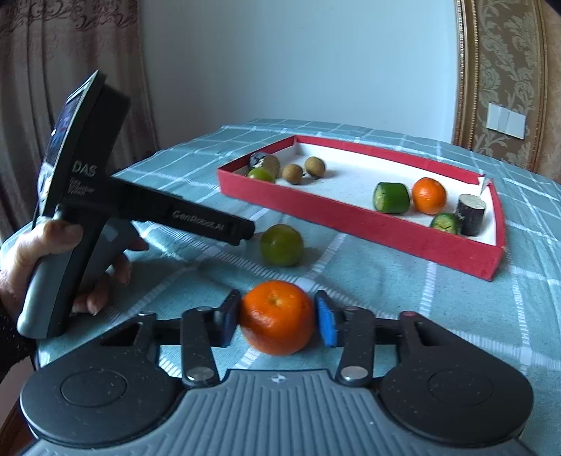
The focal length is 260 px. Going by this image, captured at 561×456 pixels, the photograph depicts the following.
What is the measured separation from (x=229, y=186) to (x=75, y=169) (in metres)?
0.20

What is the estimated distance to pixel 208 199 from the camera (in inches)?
12.58

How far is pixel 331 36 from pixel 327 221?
0.81 metres

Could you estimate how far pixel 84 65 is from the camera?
0.64 m

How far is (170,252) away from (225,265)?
0.06 metres

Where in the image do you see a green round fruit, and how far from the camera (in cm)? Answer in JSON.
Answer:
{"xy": [281, 244], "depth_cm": 19.3}

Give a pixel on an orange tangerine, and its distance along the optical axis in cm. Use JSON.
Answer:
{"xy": [277, 317], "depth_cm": 13.0}

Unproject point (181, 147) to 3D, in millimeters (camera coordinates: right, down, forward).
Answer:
(-220, -195, 545)

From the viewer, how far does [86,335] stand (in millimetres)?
147

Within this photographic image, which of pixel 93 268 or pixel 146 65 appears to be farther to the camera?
pixel 146 65

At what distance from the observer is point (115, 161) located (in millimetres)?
938

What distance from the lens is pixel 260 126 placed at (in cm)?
64.0

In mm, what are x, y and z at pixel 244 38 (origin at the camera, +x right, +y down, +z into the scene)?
(-125, -727, 774)

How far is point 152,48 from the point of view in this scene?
2.753ft

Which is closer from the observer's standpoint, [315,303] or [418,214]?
[315,303]

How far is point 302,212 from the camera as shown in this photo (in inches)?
10.24

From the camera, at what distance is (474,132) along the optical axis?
642 millimetres

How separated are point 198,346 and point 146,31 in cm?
130.2

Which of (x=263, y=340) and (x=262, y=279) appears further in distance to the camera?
(x=262, y=279)
